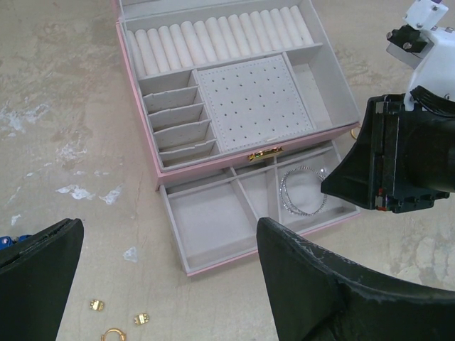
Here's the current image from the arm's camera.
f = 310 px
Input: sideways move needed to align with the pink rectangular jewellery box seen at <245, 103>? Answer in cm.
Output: 7.2 centimeters to the right
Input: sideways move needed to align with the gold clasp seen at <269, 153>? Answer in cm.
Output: 9.5 centimeters to the right
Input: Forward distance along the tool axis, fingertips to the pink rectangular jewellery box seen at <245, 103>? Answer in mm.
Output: about 189 millimeters
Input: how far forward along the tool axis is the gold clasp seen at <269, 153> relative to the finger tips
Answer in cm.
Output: about 14.6 centimeters
